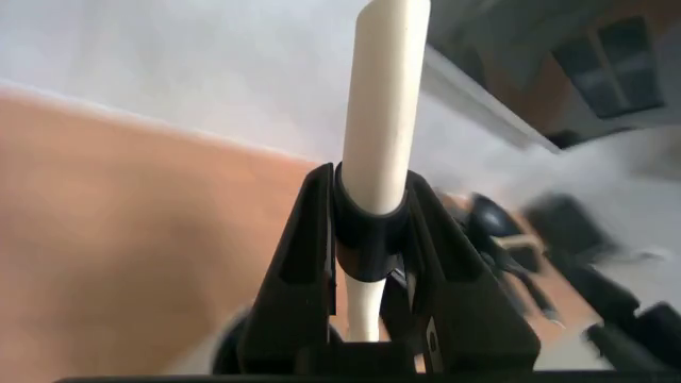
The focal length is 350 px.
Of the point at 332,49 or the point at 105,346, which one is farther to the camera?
the point at 332,49

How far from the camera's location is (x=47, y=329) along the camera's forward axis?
356 mm

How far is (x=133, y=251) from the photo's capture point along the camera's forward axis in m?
0.466

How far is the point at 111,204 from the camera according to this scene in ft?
1.604

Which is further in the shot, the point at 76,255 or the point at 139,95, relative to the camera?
the point at 139,95

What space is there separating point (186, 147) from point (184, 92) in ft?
0.333

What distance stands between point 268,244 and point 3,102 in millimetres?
436

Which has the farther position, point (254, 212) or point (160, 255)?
point (254, 212)

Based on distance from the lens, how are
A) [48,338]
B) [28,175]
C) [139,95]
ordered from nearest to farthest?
[48,338] → [28,175] → [139,95]

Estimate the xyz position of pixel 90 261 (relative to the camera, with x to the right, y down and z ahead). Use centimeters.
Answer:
(-30.9, 8.2, 42.4)

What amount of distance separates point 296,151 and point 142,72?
0.407 metres

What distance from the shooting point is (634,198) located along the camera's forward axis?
142.5 centimetres

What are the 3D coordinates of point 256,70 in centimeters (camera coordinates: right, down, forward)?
(-15.8, -23.6, 65.6)

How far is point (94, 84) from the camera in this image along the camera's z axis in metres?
0.562

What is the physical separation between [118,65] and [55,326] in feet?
1.306

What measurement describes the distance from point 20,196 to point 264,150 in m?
0.472

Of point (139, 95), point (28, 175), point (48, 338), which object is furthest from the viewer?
point (139, 95)

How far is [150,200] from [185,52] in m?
0.251

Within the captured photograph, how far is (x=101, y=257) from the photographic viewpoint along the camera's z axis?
435mm

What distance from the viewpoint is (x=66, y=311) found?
1.234ft

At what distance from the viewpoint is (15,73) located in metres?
0.507

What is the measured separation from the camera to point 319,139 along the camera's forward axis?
90.3 centimetres

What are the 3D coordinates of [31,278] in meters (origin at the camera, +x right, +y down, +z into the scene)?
(-0.339, 0.091, 0.375)
